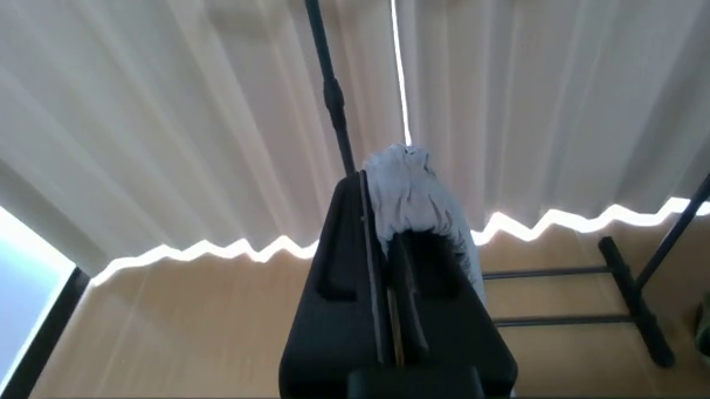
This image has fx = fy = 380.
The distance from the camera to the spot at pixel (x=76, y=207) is 133.6 centimeters.
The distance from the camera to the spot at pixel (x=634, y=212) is 130.0 centimeters.
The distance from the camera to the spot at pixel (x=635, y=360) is 103.9 centimeters.
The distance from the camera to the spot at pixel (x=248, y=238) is 145.2 centimeters.
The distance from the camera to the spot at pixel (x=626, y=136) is 106.0 centimeters.
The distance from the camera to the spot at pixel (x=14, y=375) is 130.4 centimeters.
